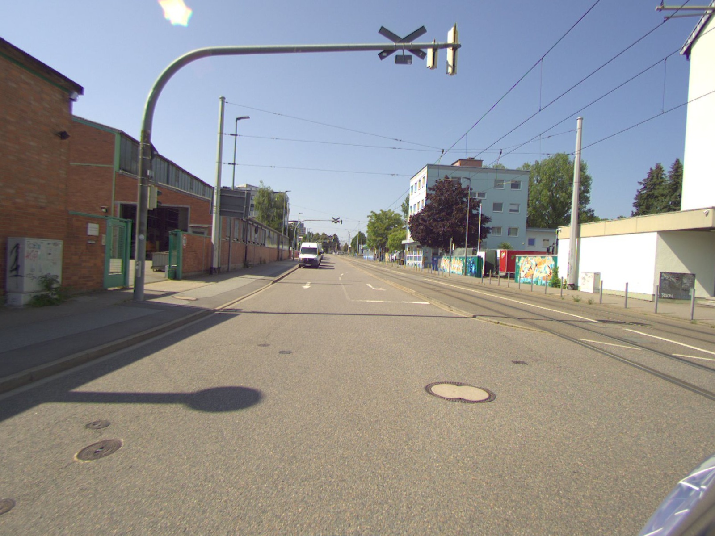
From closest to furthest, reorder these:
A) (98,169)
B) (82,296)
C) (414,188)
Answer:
(82,296) < (98,169) < (414,188)

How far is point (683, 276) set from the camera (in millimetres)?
18864

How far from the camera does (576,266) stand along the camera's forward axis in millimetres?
24572

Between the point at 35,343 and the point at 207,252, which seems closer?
the point at 35,343

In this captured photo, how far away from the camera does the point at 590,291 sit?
22.6m

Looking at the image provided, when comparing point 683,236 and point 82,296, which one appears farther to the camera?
point 683,236

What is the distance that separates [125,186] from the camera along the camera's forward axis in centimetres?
2523

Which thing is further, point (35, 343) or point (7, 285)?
point (7, 285)

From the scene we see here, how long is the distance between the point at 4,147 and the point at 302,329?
7.00m

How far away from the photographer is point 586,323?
11.2m

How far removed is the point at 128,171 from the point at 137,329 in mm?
22650

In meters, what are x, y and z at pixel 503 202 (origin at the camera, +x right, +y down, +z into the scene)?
(21.64, -9.44, 66.99)

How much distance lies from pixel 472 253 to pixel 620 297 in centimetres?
2535

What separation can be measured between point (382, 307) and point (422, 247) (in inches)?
2033

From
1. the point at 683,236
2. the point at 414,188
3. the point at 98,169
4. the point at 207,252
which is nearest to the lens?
the point at 683,236

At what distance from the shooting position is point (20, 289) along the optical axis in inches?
346

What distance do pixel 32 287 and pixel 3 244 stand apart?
3.30 ft

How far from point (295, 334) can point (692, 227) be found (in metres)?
18.2

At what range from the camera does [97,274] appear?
11941 mm

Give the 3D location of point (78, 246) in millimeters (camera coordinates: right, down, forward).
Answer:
(-7185, -539, 11093)

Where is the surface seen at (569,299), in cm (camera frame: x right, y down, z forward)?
(897, 128, 1928)

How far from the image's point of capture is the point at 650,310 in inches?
611

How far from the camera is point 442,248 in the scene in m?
52.8
